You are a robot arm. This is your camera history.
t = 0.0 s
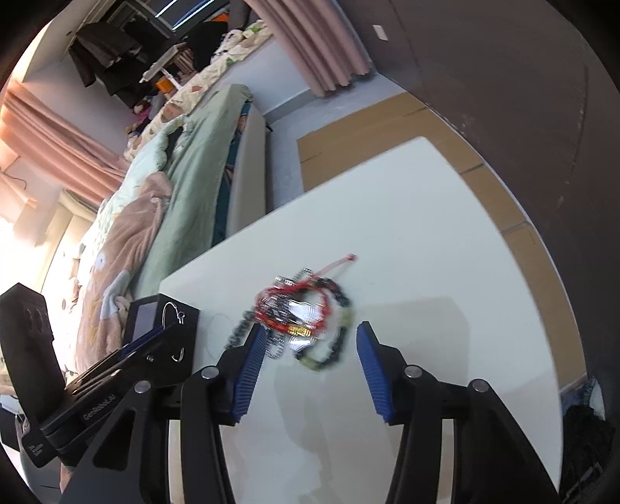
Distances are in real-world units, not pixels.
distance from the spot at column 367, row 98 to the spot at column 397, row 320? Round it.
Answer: 54 inches
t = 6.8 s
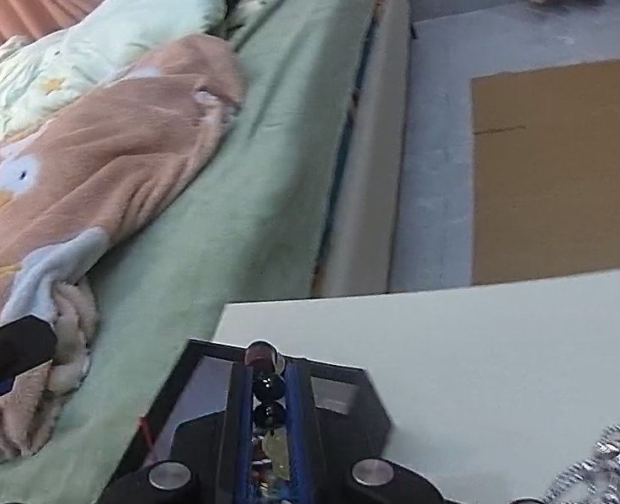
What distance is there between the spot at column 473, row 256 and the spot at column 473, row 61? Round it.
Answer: 28 inches
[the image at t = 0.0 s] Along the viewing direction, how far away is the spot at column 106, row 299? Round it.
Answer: 14 inches
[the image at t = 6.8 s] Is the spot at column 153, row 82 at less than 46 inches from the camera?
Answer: Yes
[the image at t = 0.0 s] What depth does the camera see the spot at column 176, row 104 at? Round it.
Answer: 47 inches
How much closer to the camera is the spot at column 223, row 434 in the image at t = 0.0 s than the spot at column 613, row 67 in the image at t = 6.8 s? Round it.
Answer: 35 inches
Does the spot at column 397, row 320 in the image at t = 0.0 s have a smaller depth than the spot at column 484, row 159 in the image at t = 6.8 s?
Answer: Yes
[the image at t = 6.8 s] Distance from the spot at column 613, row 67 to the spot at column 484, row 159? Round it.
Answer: 18 inches
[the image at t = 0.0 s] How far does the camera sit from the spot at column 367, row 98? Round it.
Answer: 42 inches
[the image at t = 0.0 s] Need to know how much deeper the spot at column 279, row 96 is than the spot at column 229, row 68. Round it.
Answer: 10 inches
